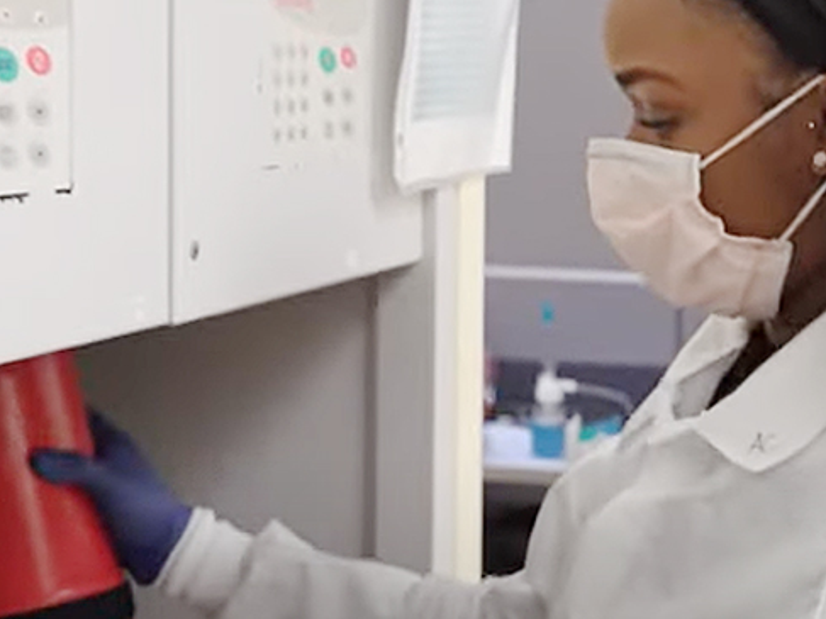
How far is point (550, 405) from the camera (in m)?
2.72
